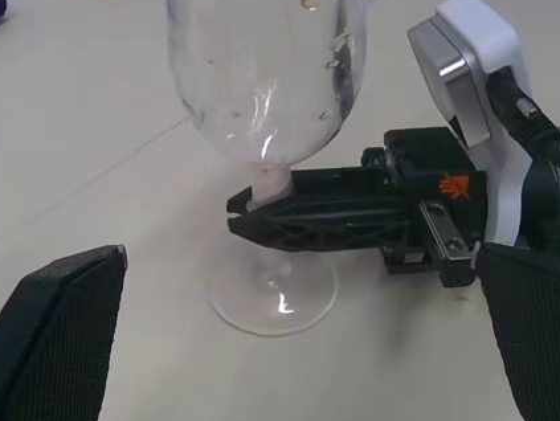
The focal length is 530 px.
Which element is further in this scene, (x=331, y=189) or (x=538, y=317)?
(x=331, y=189)

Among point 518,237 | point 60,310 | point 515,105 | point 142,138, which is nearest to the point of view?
point 60,310

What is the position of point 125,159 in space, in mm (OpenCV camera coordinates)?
(-104, -34, 346)

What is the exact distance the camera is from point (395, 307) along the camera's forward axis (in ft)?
0.838

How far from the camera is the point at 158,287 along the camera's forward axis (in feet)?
0.865

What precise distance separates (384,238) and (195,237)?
11.1 cm

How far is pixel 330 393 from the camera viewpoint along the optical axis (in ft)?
0.731

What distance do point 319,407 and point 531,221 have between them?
0.119 m

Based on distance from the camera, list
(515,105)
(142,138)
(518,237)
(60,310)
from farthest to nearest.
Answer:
(142,138)
(518,237)
(515,105)
(60,310)

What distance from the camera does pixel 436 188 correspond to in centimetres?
21.9

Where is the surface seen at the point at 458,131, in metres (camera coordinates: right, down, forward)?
(0.068, -0.030, 0.201)

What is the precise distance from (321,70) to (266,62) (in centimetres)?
1.8

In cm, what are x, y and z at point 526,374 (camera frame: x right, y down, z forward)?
(4.1, 2.7, 8.8)

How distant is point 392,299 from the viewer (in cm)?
25.9

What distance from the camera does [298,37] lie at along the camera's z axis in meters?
0.166

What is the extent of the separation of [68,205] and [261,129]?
18.0cm

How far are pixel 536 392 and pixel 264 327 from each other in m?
0.171

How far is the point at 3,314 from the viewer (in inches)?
2.72

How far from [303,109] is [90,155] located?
0.218m

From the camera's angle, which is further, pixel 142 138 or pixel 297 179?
pixel 142 138

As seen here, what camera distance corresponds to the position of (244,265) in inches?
10.84

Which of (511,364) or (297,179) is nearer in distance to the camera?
(511,364)

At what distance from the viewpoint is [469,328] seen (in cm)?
24.5
